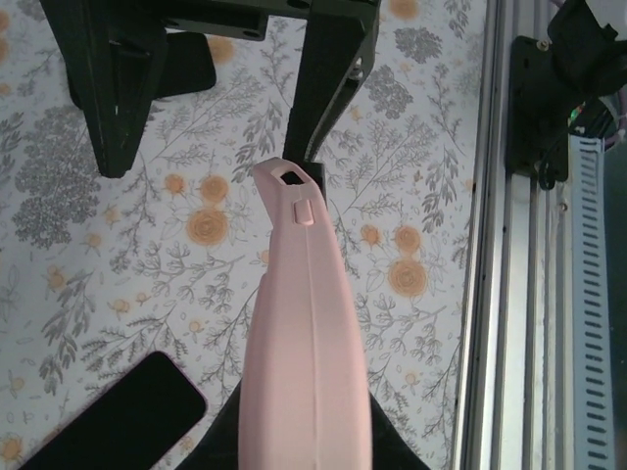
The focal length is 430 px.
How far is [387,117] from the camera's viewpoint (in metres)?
0.487

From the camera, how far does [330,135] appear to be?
466 millimetres

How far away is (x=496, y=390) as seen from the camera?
1.327 ft

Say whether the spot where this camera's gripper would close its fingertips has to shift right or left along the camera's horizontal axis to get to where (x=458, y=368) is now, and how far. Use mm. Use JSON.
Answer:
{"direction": "right", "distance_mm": 140}

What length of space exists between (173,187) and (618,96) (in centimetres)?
55.2

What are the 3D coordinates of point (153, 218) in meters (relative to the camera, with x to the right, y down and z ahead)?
(-0.155, -0.015, 0.400)

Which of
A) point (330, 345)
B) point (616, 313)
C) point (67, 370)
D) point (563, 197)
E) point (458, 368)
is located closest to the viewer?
point (330, 345)

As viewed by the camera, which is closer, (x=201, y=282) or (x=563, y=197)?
(x=201, y=282)

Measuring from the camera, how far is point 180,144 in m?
0.431

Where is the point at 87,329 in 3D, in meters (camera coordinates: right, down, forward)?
(-0.197, 0.082, 0.358)

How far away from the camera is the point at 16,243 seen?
37.0 cm

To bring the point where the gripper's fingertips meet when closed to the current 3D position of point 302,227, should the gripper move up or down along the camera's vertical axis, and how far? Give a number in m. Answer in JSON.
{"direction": "up", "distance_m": 0.036}

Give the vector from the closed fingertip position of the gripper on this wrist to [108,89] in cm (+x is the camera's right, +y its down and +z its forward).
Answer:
(-7.9, -9.3, 7.0)

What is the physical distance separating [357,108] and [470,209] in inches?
6.61

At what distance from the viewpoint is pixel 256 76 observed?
474mm

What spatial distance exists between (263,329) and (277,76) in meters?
0.461

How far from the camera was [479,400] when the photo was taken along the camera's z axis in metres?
0.399

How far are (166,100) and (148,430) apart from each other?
32.3cm

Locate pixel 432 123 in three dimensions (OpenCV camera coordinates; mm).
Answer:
(136, -128, 495)

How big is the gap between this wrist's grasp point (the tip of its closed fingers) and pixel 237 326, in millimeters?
299

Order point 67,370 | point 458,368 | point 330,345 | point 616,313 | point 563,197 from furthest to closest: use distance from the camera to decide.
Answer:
point 563,197 → point 616,313 → point 458,368 → point 67,370 → point 330,345

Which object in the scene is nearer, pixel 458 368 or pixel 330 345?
pixel 330 345

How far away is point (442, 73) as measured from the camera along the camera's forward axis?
20.57 inches

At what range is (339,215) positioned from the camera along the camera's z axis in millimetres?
435

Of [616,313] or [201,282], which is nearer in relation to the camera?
[201,282]

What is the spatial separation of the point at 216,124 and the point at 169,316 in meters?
0.205

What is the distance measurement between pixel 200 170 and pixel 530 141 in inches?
14.61
